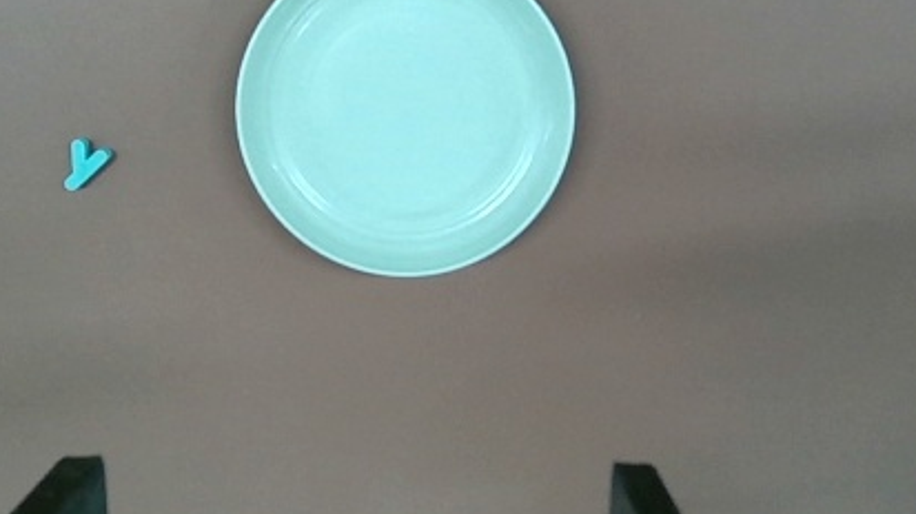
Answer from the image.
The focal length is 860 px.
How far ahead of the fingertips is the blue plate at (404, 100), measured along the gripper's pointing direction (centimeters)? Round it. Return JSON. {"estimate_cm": 37}
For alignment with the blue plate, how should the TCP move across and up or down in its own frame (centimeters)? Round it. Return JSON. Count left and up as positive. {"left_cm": 0, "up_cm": 6}
